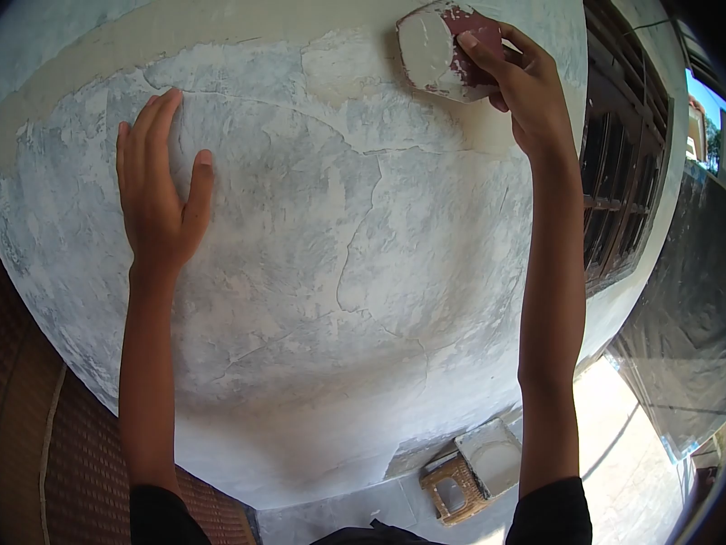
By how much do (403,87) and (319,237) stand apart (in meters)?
0.18

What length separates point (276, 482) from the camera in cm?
75.4

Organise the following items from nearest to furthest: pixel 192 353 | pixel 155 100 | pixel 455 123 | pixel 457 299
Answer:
1. pixel 155 100
2. pixel 455 123
3. pixel 192 353
4. pixel 457 299

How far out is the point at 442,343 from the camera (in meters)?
0.48

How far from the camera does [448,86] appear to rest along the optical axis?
19.8cm

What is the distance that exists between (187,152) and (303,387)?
385mm

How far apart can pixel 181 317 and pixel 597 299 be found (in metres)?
1.20

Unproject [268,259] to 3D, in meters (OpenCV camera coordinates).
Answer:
(-0.098, -0.014, 0.279)

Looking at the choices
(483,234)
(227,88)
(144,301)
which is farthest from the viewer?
(483,234)

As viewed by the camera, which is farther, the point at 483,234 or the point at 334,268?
the point at 483,234

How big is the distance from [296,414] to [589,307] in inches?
39.82

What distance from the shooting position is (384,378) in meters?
0.49

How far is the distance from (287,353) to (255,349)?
48 mm

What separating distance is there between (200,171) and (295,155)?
8.6cm

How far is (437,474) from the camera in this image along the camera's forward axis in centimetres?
106.4

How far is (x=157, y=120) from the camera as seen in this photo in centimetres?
13.8

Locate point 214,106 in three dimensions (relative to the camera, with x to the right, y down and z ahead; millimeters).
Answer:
(-120, -141, 177)

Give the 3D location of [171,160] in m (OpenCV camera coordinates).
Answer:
(-0.165, -0.101, 0.187)

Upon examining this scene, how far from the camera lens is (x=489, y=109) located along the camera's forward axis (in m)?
0.26

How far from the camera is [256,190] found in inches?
9.29

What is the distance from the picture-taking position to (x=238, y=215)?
0.24 metres

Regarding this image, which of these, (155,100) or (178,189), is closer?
(155,100)

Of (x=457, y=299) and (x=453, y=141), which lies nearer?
(x=453, y=141)
